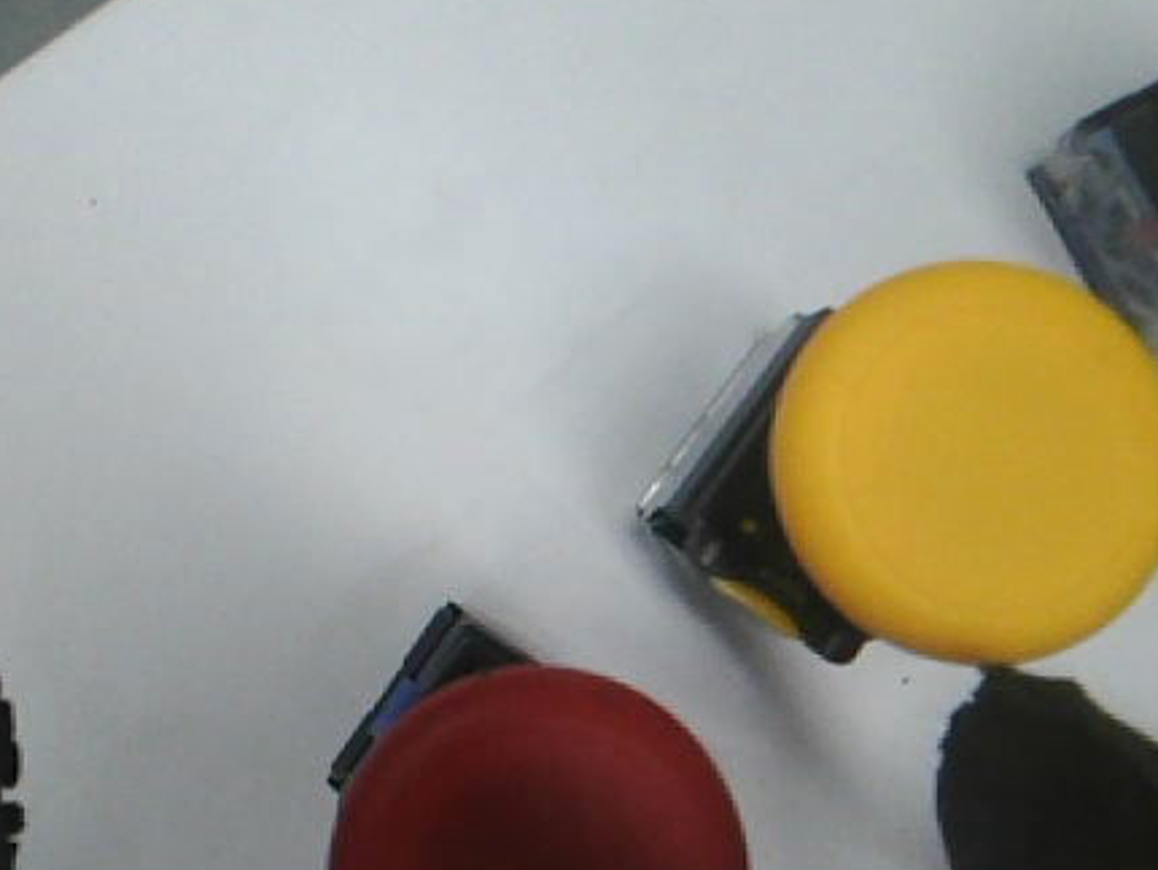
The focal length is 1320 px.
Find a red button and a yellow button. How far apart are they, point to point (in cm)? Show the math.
Red button: pixel (542, 855), depth ~ 11.9 cm
Yellow button: pixel (978, 459), depth ~ 12.3 cm
Gap across the image ~ 5.4 cm
Depth gap = 12.3 - 11.9 = 0.4 cm
Distance = sqrt(gap across the image**2 + depth gap**2) = sqrt(5.4**2 + 0.4**2) = 5.4 cm
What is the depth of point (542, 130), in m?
0.20
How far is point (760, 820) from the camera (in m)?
0.20
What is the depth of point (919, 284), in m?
0.13
